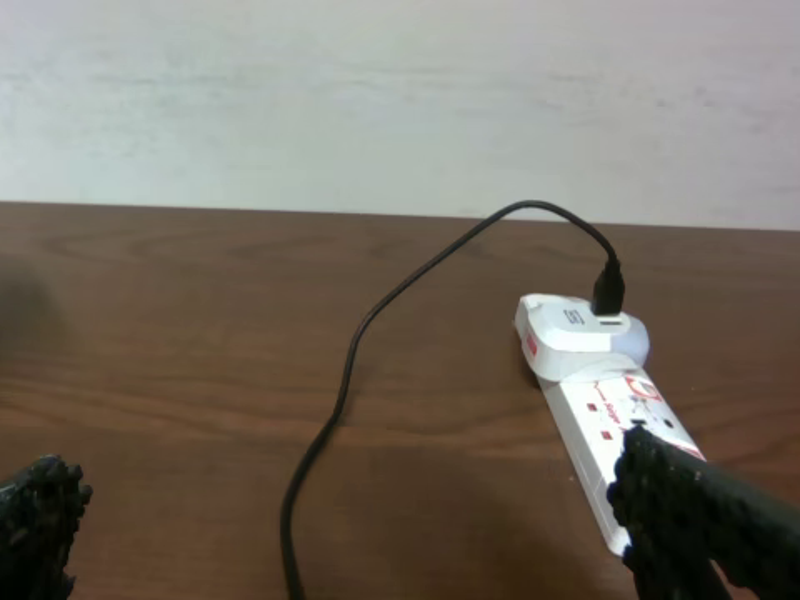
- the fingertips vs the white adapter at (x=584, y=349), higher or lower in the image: lower
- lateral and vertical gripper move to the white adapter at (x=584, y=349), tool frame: right 15.1 centimeters; down 9.0 centimeters
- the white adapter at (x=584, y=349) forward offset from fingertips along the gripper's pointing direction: 20.9 centimeters
